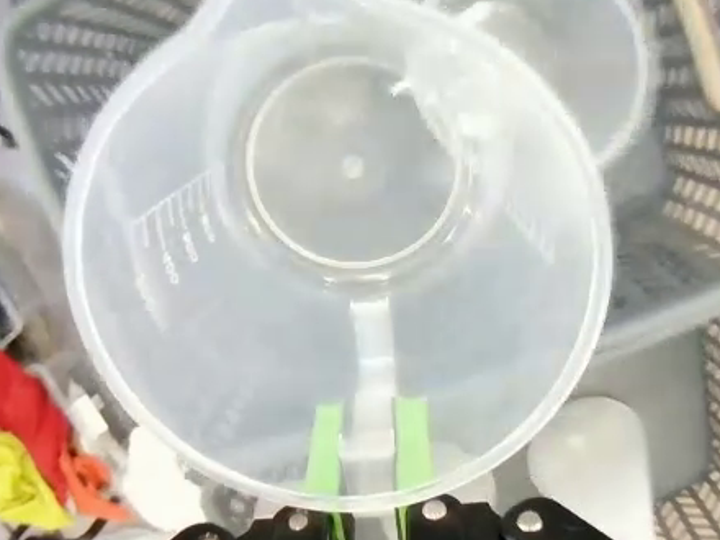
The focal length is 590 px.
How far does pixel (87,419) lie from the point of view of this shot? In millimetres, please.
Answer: Roughly 1299 mm.
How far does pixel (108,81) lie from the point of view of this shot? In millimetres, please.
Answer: Roughly 296 mm.
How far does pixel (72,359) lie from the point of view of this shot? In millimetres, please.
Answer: Roughly 1368 mm.
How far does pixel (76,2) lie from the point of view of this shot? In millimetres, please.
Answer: Roughly 218 mm.
